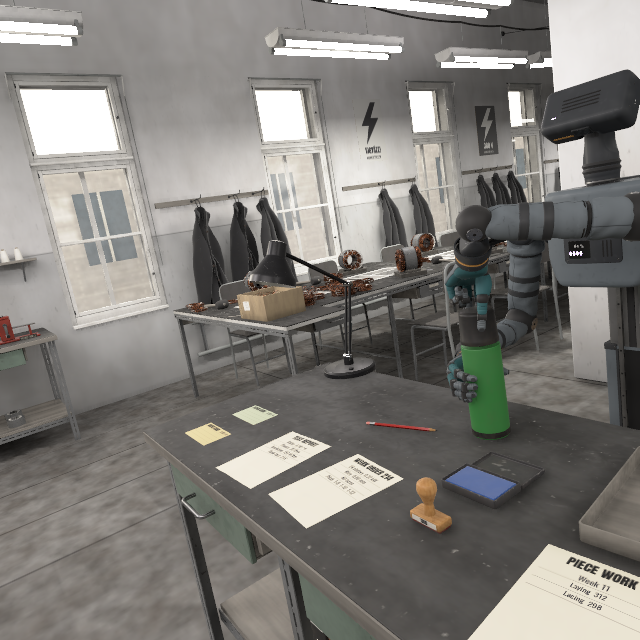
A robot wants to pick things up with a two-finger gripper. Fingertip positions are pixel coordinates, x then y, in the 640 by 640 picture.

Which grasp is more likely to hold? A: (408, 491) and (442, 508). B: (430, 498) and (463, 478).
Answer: A

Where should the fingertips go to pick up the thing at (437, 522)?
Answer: [[415, 504], [437, 489]]

